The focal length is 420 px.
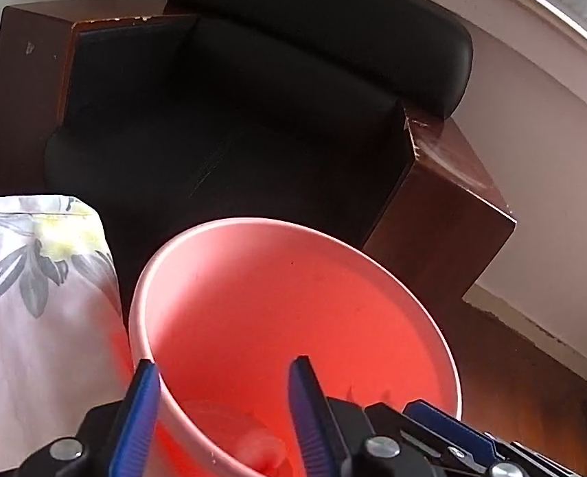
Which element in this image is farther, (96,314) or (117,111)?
(117,111)

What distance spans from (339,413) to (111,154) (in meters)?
0.644

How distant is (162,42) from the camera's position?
83.5 cm

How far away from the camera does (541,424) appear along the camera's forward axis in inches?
43.77

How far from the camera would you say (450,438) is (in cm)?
18.0

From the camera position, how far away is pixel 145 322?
0.203m

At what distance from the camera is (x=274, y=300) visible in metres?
0.358

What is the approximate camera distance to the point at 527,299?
138.2 cm

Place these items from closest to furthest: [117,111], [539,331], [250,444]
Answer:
[250,444] < [117,111] < [539,331]

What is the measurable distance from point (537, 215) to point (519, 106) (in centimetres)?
36.1

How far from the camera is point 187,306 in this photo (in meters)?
0.305

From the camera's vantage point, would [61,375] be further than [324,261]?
No

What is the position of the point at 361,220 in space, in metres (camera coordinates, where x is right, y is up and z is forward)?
(0.112, 0.029, 0.687)

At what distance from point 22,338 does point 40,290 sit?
3.5cm

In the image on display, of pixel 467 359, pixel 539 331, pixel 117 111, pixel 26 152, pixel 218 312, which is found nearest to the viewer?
pixel 218 312

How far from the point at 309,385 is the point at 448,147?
0.703 meters

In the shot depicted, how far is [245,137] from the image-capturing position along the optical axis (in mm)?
882

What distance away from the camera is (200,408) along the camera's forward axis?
385 millimetres

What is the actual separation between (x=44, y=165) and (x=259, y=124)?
0.511m

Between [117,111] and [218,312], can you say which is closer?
[218,312]

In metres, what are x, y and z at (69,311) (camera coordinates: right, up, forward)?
(-0.128, -0.041, 0.217)

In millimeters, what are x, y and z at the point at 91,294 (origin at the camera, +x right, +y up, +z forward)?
(-120, -33, 232)

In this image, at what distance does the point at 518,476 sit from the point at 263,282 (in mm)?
288
